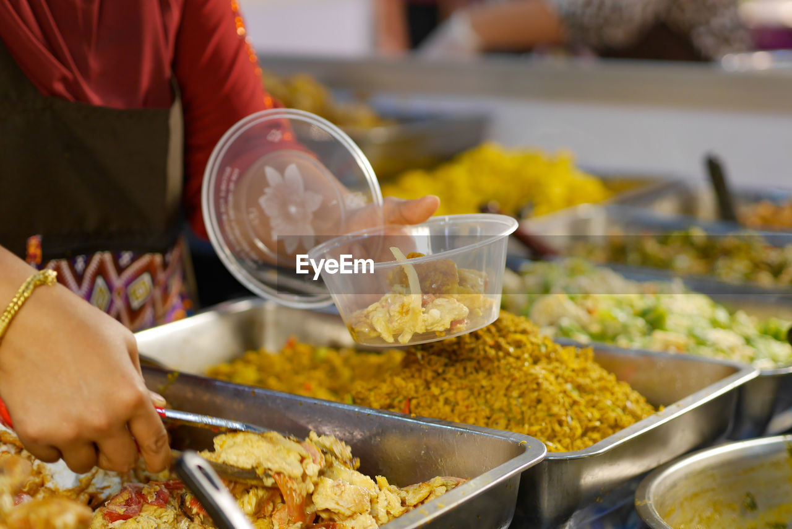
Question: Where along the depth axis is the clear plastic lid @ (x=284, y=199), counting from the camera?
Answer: approx. 774 millimeters

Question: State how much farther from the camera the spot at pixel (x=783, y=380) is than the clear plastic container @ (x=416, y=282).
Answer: approx. 129 millimeters

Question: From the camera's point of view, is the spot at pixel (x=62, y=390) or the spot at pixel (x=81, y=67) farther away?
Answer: the spot at pixel (x=81, y=67)

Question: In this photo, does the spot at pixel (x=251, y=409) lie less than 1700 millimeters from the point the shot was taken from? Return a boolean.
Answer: true

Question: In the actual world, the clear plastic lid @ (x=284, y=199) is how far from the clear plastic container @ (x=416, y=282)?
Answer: approx. 141 millimeters

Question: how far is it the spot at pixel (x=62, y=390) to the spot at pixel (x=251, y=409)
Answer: approx. 181 millimeters

